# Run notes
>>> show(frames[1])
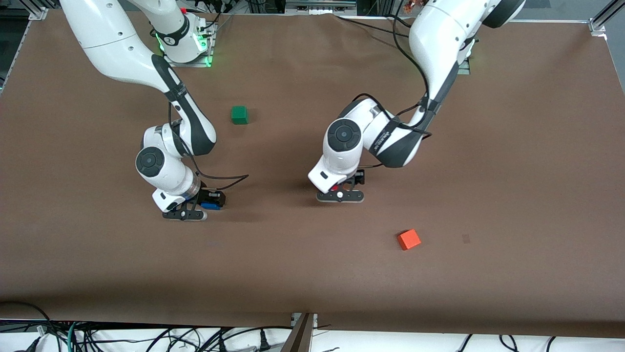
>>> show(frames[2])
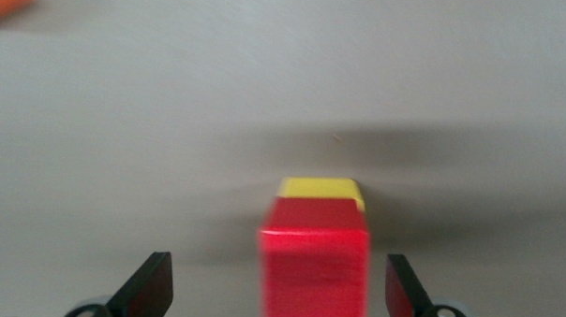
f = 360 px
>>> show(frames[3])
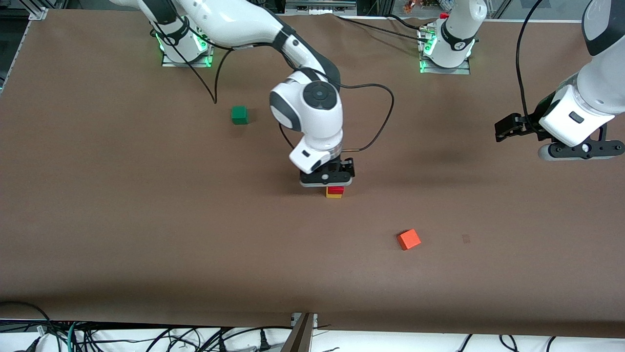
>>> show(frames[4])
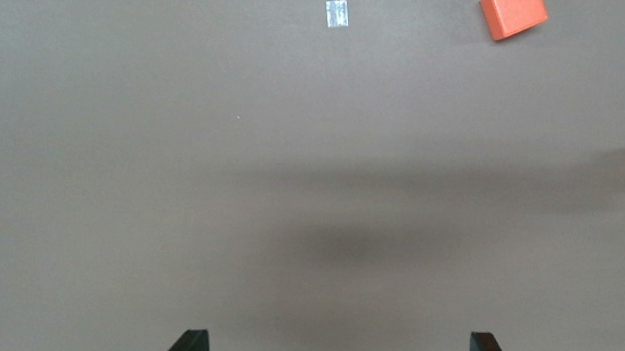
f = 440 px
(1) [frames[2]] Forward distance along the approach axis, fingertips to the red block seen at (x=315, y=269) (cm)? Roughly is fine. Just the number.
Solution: 1
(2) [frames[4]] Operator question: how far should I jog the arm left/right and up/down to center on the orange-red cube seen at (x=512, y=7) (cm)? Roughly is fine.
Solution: right 16; up 21
